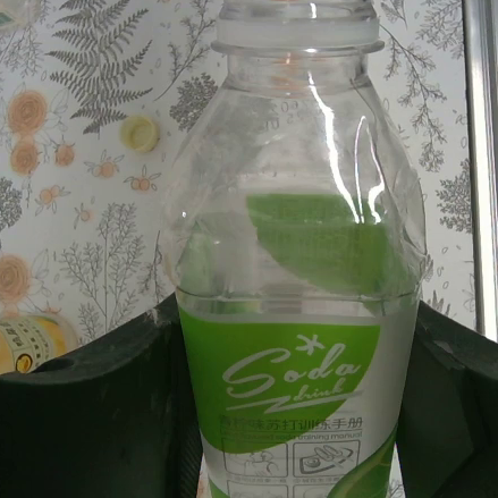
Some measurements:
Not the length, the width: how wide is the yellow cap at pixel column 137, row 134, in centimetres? 3.3 centimetres or so.
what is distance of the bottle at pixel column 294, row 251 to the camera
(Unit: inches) Roughly 3.1 inches.
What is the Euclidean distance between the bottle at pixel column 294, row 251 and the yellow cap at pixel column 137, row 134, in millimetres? Roughly 329 millimetres.
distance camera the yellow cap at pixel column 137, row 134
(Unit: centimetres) 37.1 centimetres or so.
